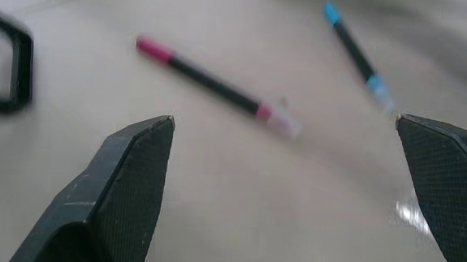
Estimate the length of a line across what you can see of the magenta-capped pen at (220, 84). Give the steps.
Real span: about 13.7 cm
Opposite edges: (139, 37), (299, 131)
Apparent span = sqrt((299 - 139)^2 + (131 - 37)^2) = 186 px
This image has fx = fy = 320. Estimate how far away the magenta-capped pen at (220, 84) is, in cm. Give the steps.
Distance from the camera = focal length * real span / apparent span = 320 * 13.7 / 186 = 23.6 cm
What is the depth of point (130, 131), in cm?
8.0
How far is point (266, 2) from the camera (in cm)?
31.1
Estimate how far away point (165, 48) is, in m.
0.242
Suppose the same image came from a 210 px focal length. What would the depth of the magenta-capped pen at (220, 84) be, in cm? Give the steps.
Distance from the camera = focal length * real span / apparent span = 210 * 13.7 / 186 = 15.5 cm
